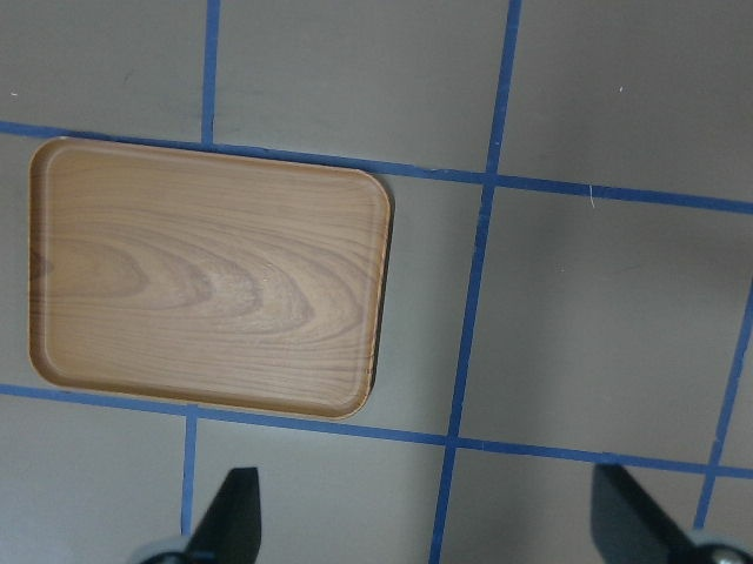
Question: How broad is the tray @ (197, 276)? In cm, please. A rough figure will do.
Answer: 31 cm

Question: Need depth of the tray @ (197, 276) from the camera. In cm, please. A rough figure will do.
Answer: 48 cm

